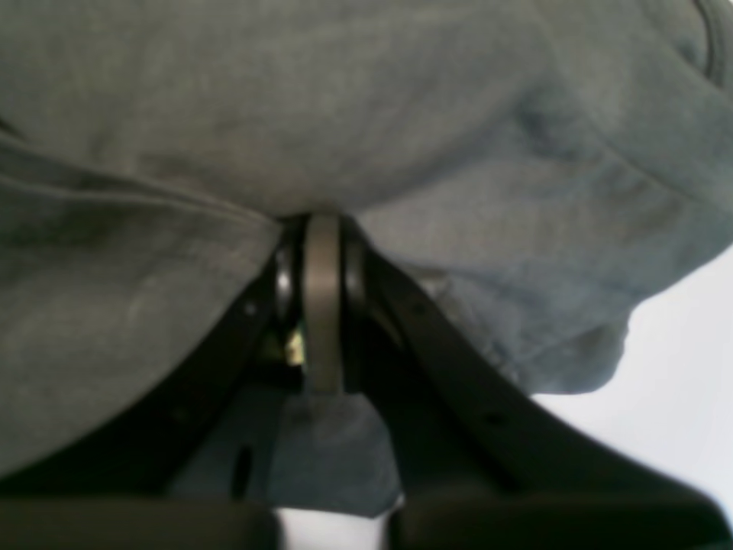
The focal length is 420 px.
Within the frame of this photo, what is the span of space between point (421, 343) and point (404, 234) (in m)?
0.05

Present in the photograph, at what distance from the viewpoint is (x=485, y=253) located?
0.411ft

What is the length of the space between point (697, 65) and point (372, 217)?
102 millimetres

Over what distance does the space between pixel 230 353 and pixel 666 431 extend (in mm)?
288

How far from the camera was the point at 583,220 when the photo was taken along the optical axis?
0.14 m

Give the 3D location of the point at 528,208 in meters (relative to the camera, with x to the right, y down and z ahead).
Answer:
(0.047, -0.019, 0.129)

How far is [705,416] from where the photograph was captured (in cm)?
26.7

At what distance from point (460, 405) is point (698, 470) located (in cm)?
33.7

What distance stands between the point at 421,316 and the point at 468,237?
2.00 inches

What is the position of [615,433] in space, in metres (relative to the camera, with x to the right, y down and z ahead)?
(0.137, 0.088, 0.245)

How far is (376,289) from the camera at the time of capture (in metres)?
0.09

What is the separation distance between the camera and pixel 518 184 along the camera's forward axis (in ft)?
0.41

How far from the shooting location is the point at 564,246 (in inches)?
5.27

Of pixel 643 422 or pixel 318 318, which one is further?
pixel 643 422

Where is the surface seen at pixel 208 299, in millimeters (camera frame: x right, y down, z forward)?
(-43, 7, 111)

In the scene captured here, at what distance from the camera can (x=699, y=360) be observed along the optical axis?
0.762ft

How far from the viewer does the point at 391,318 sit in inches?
3.19

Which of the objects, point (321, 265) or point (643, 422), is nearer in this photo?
point (321, 265)

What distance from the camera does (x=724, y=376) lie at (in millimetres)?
249
